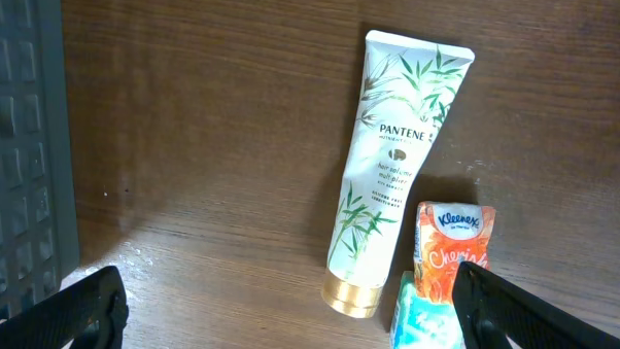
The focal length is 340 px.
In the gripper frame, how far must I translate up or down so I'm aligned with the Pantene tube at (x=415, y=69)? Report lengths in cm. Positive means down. -2.9
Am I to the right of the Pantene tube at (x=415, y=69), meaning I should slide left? no
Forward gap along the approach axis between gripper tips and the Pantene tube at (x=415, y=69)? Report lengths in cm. 16.9
